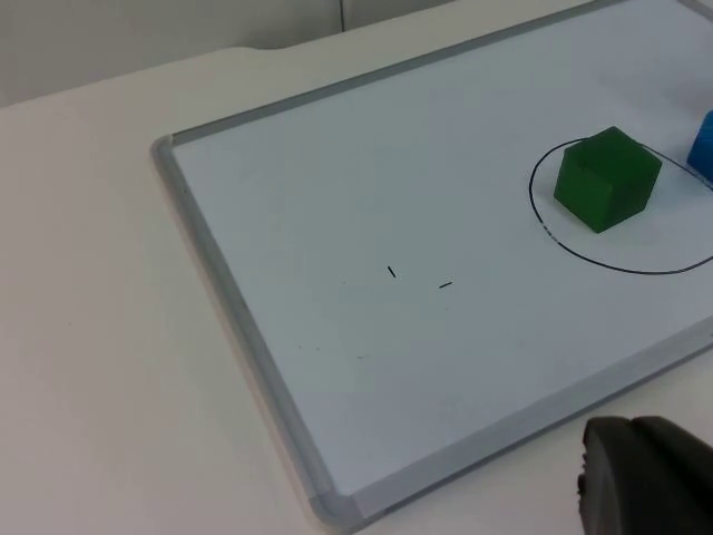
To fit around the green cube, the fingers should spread 7.8 cm.
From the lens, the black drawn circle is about 49.7 cm away.
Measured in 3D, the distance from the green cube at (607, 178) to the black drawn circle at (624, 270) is 6.7 cm.
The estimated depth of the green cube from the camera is 48.4 cm.
